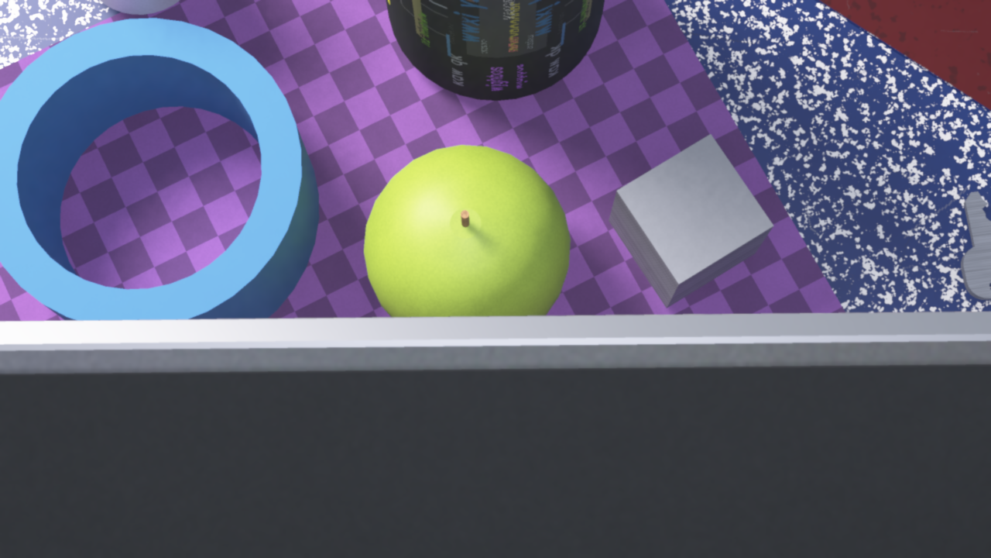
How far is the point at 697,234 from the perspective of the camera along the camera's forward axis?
47.9cm

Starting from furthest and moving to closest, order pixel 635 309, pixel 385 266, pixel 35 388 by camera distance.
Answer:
pixel 635 309, pixel 385 266, pixel 35 388

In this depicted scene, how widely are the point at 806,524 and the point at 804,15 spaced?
227mm

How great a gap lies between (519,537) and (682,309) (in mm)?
156

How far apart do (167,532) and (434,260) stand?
0.123 meters

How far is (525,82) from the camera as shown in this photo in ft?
1.665

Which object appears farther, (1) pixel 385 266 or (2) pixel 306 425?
(1) pixel 385 266

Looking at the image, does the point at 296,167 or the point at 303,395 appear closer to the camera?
the point at 303,395

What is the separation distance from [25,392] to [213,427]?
4.1cm

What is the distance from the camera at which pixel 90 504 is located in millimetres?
362

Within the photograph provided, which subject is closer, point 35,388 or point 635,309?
point 35,388

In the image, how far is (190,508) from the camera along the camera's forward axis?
36.3cm

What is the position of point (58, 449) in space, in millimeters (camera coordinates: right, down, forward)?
(-99, 39, 345)

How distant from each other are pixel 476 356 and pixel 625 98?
0.226 meters

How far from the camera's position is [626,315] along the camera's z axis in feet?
1.057

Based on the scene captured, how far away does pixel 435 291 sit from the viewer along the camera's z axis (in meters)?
0.456

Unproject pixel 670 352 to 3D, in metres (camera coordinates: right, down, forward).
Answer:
(0.037, 0.015, 0.320)

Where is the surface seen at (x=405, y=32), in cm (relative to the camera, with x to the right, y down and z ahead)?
(-3.0, -8.1, 49.9)

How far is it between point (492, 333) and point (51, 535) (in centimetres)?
13.1

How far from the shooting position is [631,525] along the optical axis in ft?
1.216

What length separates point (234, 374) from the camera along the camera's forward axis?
0.324 m

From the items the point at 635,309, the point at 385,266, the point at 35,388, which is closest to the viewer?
the point at 35,388

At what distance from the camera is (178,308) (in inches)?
18.15
